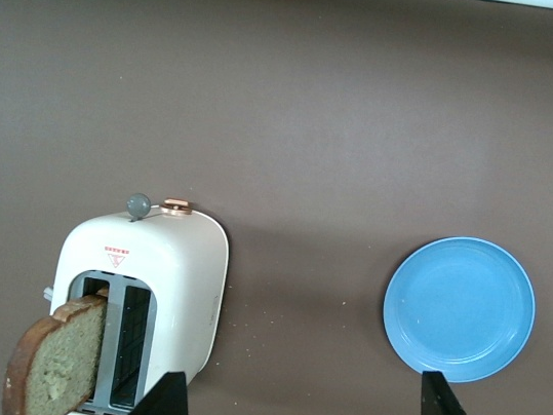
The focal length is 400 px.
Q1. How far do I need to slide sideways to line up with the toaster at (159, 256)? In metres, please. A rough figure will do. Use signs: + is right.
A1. -0.15

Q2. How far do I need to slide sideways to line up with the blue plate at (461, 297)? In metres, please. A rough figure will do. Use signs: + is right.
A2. 0.19

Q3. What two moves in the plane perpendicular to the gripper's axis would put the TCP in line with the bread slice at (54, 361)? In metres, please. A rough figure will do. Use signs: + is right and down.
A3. -0.23, 0.07

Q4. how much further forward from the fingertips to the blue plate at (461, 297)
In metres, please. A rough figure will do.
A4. 0.37

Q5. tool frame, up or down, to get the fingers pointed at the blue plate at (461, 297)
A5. down

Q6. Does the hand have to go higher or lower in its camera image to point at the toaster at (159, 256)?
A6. up

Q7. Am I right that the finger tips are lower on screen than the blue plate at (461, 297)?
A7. yes

